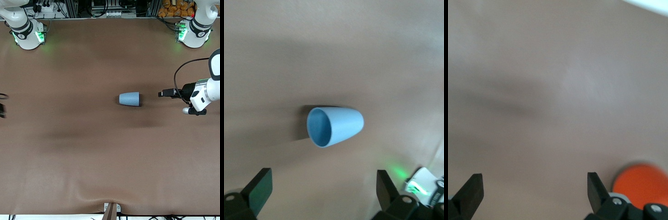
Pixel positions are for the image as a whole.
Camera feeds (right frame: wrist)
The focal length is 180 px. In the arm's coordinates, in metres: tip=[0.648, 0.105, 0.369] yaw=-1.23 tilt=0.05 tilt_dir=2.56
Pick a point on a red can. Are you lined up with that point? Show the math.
Red can: pixel (652, 187)
Going straight down, the gripper lands at: (547, 112)
Offset right in the picture ≈ 0.257 m
Offset up in the picture ≈ -0.169 m
Picture right, in the arm's axes = (cos(yaw), sin(yaw)) = (cos(-1.23), sin(-1.23)) = (0.334, -0.942)
Picture up, in the arm's axes = (-sin(yaw), cos(yaw)) = (0.942, 0.334)
Move = offset right × picture right + offset up × picture up = 0.257 × (0.334, -0.942) + (-0.169) × (0.942, 0.334) = (-0.073, -0.299) m
Goal = tip + move = (0.648, 0.105) + (-0.073, -0.299) = (0.575, -0.194) m
Distance to move = √((-0.073)² + (-0.299)²) = 0.308 m
Lined up (within 0.02 m)? 0.308 ≥ 0.02, so no
